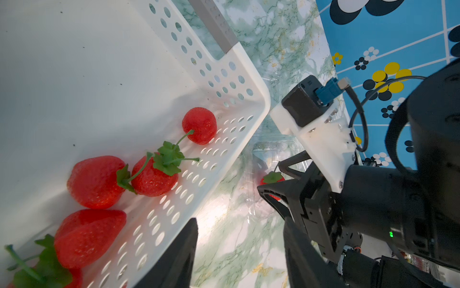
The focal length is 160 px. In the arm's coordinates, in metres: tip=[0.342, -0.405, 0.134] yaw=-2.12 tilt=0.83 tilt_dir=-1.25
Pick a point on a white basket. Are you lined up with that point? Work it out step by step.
White basket: pixel (94, 97)
Going straight down, the gripper lands at: (180, 193)
Error right in the image ≈ -0.083 m
Error up in the image ≈ 0.091 m
Image right, in the arm's axes = (cos(yaw), sin(yaw)) = (cos(-2.12), sin(-2.12)) = (-0.522, -0.853)
Image up, in the arm's axes = (-sin(yaw), cos(yaw)) = (0.853, -0.522)
Move = error right × image right + error up × image up = -0.083 × (-0.522, -0.853) + 0.091 × (0.853, -0.522) = (0.121, 0.023) m
Target = tip + move = (0.342, -0.405) + (0.121, 0.023) = (0.463, -0.382) m
Distance to move = √(0.121² + 0.023²) = 0.123 m
Lined up (within 0.02 m)? 0.123 ≥ 0.02, so no
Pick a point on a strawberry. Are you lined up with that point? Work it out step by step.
Strawberry: pixel (88, 231)
Going straight down, the gripper lands at: (180, 193)
Error right in the image ≈ -0.074 m
Error up in the image ≈ -0.013 m
Image right, in the arm's axes = (cos(yaw), sin(yaw)) = (cos(-2.12), sin(-2.12)) = (-0.522, -0.853)
Image up, in the arm's axes = (-sin(yaw), cos(yaw)) = (0.853, -0.522)
Move = error right × image right + error up × image up = -0.074 × (-0.522, -0.853) + (-0.013) × (0.853, -0.522) = (0.028, 0.070) m
Target = tip + move = (0.342, -0.405) + (0.028, 0.070) = (0.370, -0.335) m
Distance to move = √(0.028² + 0.070²) = 0.075 m
Lined up (within 0.02 m)? 0.075 ≥ 0.02, so no
